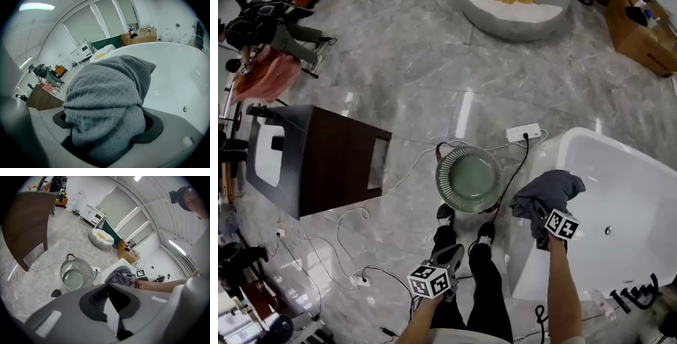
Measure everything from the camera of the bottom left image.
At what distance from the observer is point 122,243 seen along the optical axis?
2.27 m

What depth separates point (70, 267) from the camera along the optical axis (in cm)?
54.1

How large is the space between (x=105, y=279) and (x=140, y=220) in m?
3.48

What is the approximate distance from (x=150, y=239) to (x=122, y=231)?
2028 millimetres

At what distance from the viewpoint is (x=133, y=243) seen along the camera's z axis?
9.944 feet

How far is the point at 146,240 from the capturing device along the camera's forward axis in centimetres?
252.6

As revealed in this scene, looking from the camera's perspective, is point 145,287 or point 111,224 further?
point 111,224

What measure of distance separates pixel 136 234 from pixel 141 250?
1224 mm

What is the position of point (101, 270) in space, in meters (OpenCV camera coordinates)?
(-0.083, 0.226, 1.027)

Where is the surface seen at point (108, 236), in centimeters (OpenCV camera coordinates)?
(12.2, -89.7, 177.5)

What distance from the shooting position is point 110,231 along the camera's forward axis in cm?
200.1

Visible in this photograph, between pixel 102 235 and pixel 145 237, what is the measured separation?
3.04 meters

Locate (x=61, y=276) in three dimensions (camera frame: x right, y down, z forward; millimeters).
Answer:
(-416, 156, 376)

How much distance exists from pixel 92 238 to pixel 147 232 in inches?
135.91

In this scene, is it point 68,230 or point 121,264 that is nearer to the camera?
point 121,264

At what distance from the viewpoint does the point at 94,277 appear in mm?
837

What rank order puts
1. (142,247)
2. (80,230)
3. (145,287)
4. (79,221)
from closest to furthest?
(145,287) → (80,230) → (79,221) → (142,247)

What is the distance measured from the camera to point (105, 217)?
2140 millimetres

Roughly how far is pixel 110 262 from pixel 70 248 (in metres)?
1.04

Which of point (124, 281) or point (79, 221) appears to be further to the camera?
point (79, 221)

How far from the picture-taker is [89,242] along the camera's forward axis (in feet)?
4.34

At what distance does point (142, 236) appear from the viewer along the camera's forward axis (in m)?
2.58

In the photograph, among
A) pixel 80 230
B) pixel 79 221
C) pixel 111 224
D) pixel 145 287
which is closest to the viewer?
pixel 145 287
